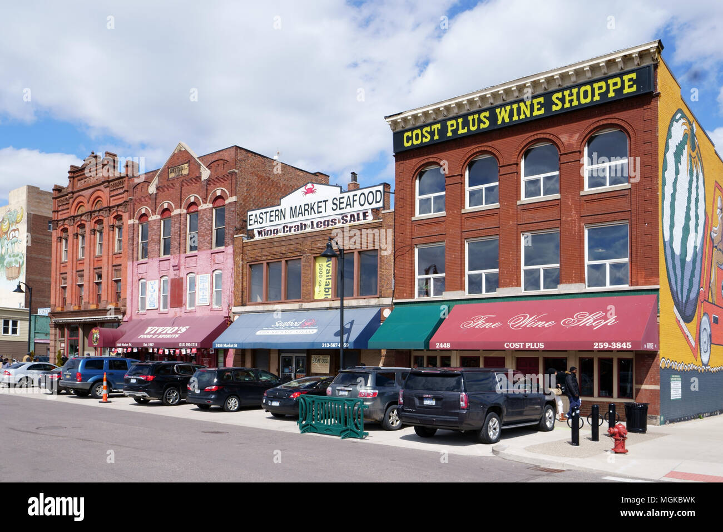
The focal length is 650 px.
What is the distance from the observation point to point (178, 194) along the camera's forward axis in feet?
124

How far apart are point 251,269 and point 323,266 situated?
17.6 feet

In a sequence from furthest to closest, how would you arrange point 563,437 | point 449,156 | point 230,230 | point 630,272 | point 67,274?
point 67,274 > point 230,230 > point 449,156 > point 630,272 > point 563,437

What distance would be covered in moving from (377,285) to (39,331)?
49235 mm

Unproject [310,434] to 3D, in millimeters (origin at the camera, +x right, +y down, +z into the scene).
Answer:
(-1327, 4386, 17031)

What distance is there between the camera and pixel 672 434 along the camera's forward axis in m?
17.5

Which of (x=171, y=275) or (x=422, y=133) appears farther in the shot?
(x=171, y=275)

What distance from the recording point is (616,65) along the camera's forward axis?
21172 mm

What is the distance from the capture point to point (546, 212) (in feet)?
74.6

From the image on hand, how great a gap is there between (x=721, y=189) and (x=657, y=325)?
43.6ft

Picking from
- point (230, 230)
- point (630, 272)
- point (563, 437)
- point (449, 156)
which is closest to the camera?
point (563, 437)

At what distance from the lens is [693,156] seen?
2430 centimetres

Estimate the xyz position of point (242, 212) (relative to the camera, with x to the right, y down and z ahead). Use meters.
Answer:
(-6.25, -2.80, 34.41)

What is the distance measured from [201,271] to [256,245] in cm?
466

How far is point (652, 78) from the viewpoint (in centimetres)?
2050

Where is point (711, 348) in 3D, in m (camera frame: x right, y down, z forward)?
(13.87, 3.25, 25.88)

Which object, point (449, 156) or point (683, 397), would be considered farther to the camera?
point (449, 156)

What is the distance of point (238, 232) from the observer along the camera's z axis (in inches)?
1346

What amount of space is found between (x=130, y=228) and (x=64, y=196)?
10.1 m

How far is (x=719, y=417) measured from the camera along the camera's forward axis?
23875 millimetres

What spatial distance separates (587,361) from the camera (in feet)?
69.8

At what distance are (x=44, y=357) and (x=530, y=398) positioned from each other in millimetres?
45158
